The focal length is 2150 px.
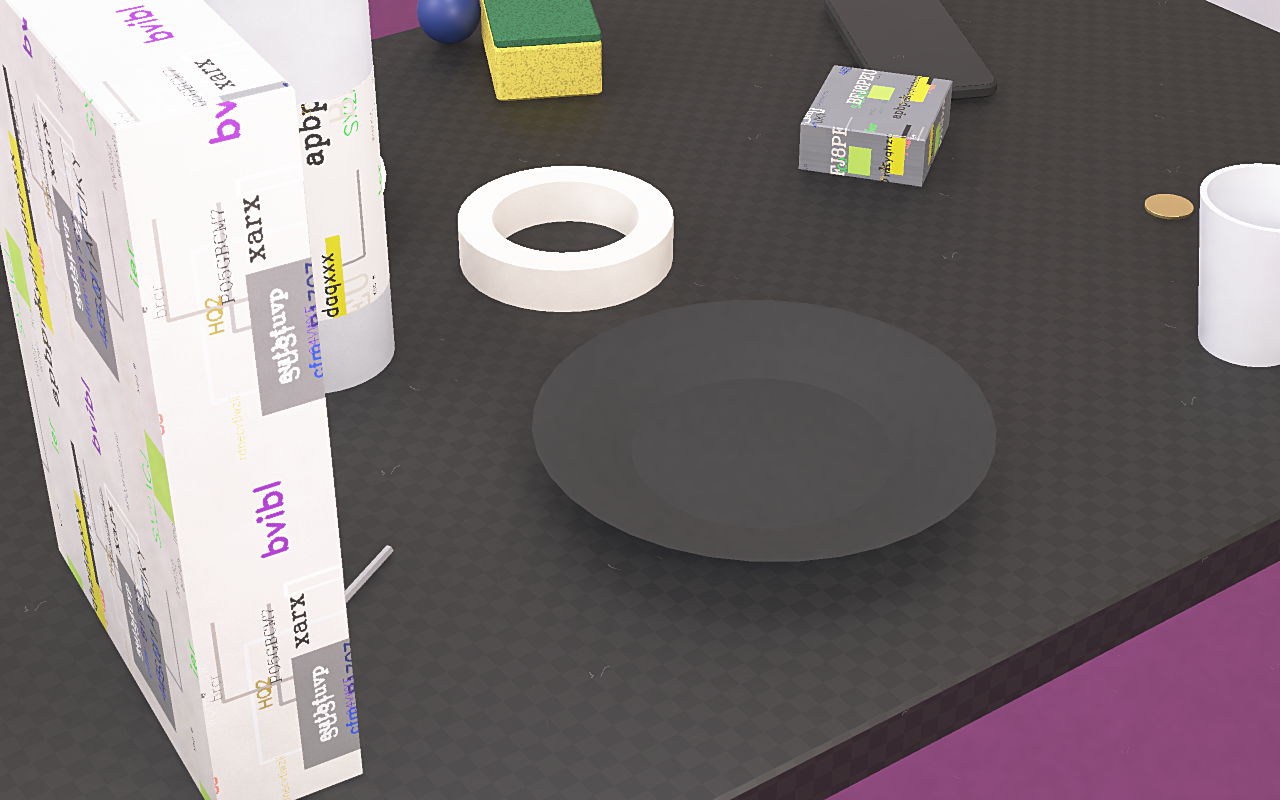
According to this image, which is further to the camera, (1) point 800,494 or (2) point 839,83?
(2) point 839,83

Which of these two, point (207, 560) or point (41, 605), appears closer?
point (207, 560)

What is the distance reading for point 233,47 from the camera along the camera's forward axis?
66.8cm

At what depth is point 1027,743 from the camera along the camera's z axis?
179.8 centimetres

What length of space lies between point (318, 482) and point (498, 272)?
36.6cm

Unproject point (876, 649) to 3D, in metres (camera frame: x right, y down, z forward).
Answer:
(0.095, 0.100, 0.860)

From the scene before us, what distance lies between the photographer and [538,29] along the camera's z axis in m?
1.262

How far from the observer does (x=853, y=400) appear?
1001 mm

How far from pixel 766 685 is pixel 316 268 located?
0.294m

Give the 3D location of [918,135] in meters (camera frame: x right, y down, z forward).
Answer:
(0.152, -0.144, 1.172)

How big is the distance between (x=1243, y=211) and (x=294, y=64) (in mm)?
461

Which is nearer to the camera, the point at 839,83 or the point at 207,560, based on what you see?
the point at 207,560

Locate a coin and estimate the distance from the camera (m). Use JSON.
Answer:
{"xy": [1168, 206], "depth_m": 1.162}

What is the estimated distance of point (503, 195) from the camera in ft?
3.698

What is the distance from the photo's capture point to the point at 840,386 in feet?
3.310

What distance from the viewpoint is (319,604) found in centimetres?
74.9

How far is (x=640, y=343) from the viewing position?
1.021 meters

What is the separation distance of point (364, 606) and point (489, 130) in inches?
17.07
